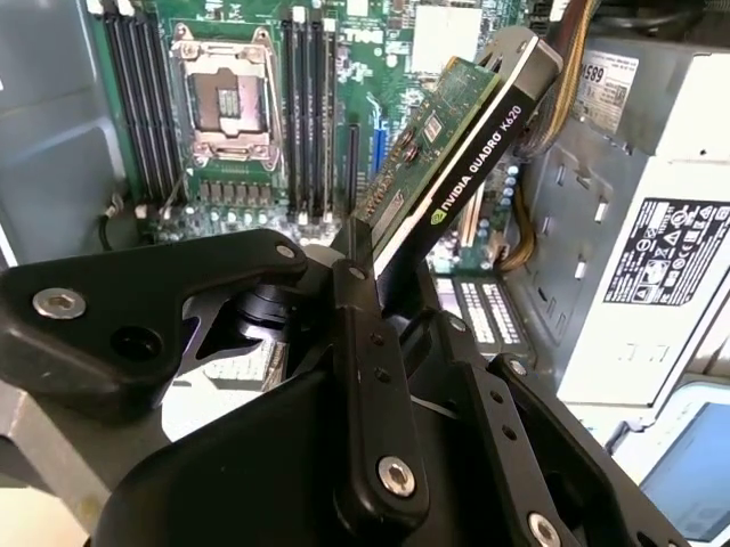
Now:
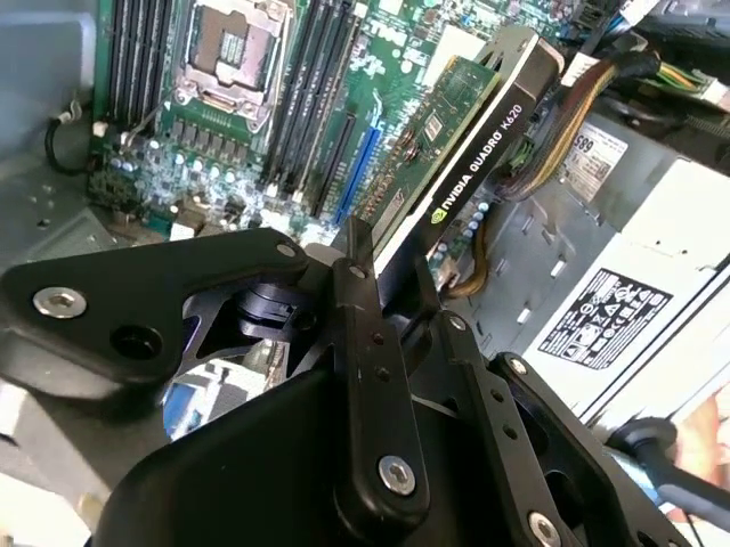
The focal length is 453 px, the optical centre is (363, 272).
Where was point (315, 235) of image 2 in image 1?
hidden
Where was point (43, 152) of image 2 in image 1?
[100, 246]
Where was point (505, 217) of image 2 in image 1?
[539, 173]
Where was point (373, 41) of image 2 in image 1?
[352, 48]
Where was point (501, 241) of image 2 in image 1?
[540, 199]
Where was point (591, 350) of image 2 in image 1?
[664, 287]
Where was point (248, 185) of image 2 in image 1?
[281, 220]
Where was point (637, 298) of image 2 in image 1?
[698, 217]
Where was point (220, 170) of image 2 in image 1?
[253, 214]
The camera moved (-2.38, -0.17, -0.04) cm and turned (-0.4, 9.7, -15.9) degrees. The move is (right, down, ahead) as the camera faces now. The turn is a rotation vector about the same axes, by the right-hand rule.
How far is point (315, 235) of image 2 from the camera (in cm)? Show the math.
In image 1: hidden, so can't triangulate
Depth by eye ≈ 39.7 cm
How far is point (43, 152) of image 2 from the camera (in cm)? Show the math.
In image 1: (100, 246)
Lens distortion: small
Corrected for the turn = (100, 246) rotated by (0.4, -9.7, 15.9) degrees = (7, 148)
Disparity in x = 7 - 43 = -36 px
Pixels from centre = 7 - 363 = -356 px
Depth = (focal length × move right - pixels from centre × move ahead) / disparity = (453 × (-2.38) - (-356) × (-0.04)) / (-36) = (-1078.14 - 14.24) / (-36) = -1092.38 / (-36) = 30.3 cm
